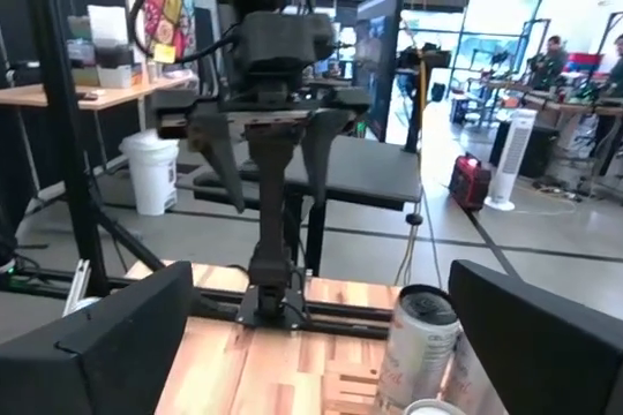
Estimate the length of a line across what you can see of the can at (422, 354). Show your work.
Physical span ≈ 5.5 cm
Opposite edges: (386, 346), (449, 360)
Span in the image = √((449 − 386)² + (360 − 346)²) = 65 px
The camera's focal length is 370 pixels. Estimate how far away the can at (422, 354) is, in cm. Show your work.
Distance = focal length × physical span / span in the image = 370 × 5.5 / 65 = 31.3 cm
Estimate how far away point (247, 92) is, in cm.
31.6
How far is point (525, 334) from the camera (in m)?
0.08
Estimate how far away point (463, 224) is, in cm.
320.2
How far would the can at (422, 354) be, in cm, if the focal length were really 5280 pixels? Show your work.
Distance = focal length × physical span / span in the image = 5280 × 5.5 / 65 = 446.8 cm
